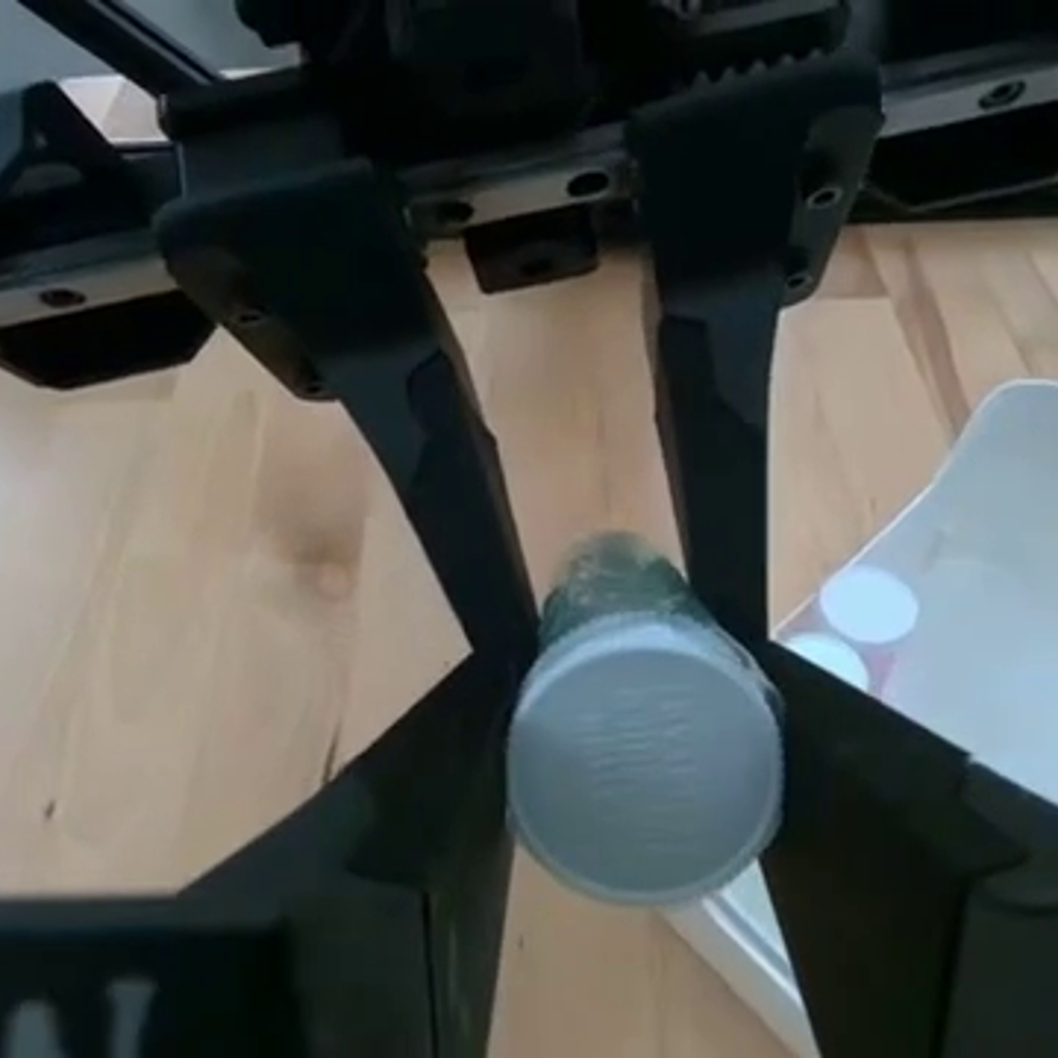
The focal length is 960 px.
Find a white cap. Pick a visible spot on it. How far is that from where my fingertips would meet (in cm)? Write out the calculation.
Where the fingertips would meet: pixel (645, 694), depth: about 10.9 cm
White cap: pixel (648, 724), depth: about 8.7 cm
Forward = object depth - fingertip depth = 8.7 - 10.9 = -2.2 cm
Right of the fingertips: about -0.2 cm
Down from the fingertips: about -0.1 cm
Total distance = sqrt(forward^2 + right^2 + down^2) = sqrt((-2.2)^2 + (-0.2)^2 + (-0.1)^2) = 2.2 cm
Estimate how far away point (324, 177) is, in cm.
11.3
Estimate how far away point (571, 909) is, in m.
0.280
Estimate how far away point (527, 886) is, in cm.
28.5
